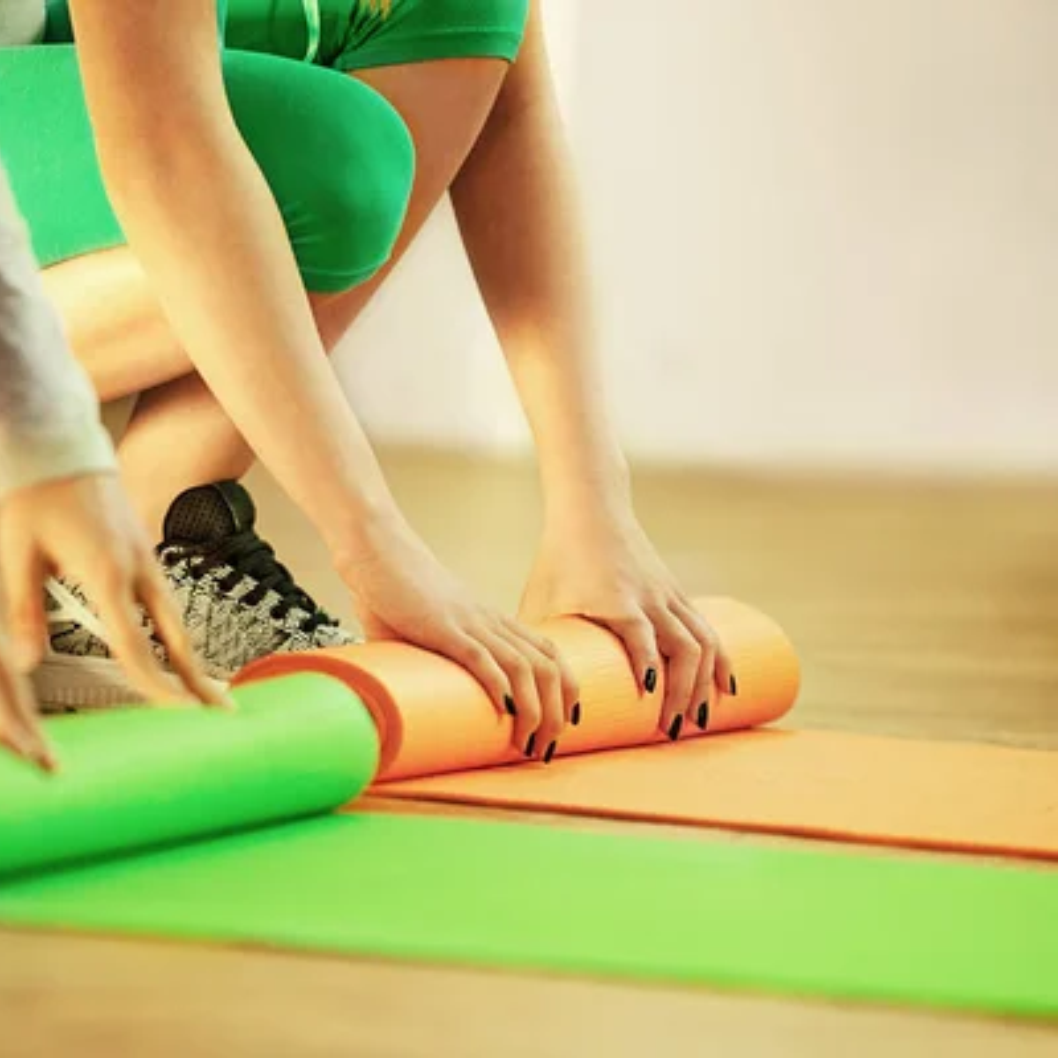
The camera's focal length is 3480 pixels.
**Question:** Point (178, 197) — depth?
**Answer:** 8.9 feet.

**Question:** Find the distance between the grey patterned sneaker seen at (207, 604) and the camera.
**Answer:** 9.9 feet.

**Question:** Distance, the orange yoga mat seen at (607, 694) to the grey patterned sneaker seen at (207, 604)?
**Answer:** 1.3 feet.

**Question:** How far from the camera would you say point (517, 144) is?
**Answer:** 10.0 feet.

**Question:** Depth reading at the orange yoga mat seen at (607, 694)?
**Answer:** 9.1 feet.

